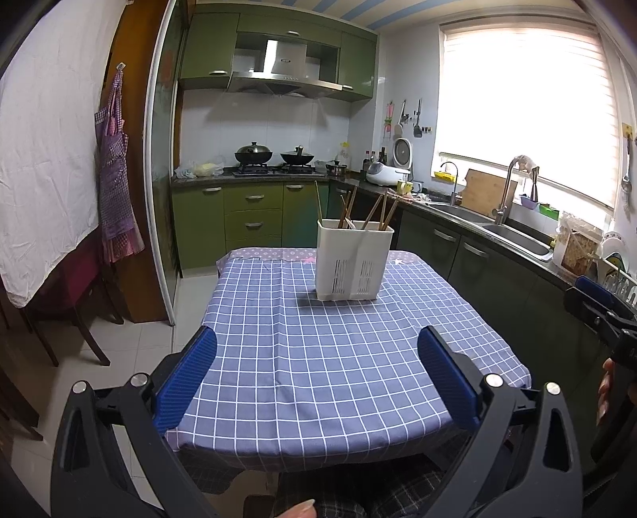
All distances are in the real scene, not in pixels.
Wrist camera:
Pixel (313, 226) lies at a distance from pixel (257, 317) of about 174 cm.
Pixel (257, 317) is at a depth of 44 cm.
The camera sees pixel (118, 228) at a depth of 93 cm.
Along the camera's viewing axis, pixel (346, 285) is 50 cm out.
Taking depth into account, pixel (414, 295) and pixel (346, 285) are 19 cm apart.
The camera sees pixel (471, 202) at a depth of 131 cm.
Looking at pixel (414, 295) and pixel (283, 368), the camera sits closer to pixel (283, 368).
